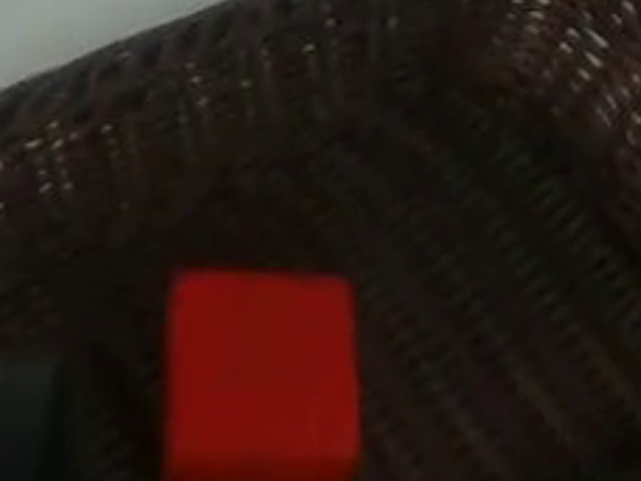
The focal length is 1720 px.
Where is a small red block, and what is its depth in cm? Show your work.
Pixel: (262, 355)
Edge pixels: (167, 383), (358, 383)
Span in the image = 358 - 167 = 191 px
Physical span ≈ 5.1 cm
Distance from the camera = focal length * physical span / span in the image = 1720 * 5.1 / 191 = 45.9 cm
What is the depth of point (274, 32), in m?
0.521
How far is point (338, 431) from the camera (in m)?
0.452
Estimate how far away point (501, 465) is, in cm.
50.4
